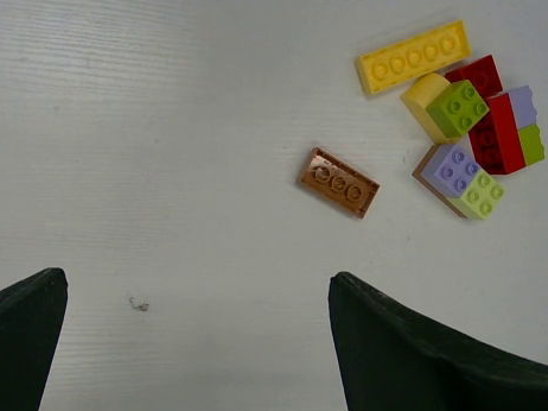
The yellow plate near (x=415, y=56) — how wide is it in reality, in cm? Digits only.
3.0

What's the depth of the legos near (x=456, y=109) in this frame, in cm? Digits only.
34.8

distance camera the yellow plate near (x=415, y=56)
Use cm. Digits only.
37.0

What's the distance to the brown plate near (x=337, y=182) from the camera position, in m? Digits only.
0.374

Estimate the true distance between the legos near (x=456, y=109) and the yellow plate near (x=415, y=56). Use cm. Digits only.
5.7

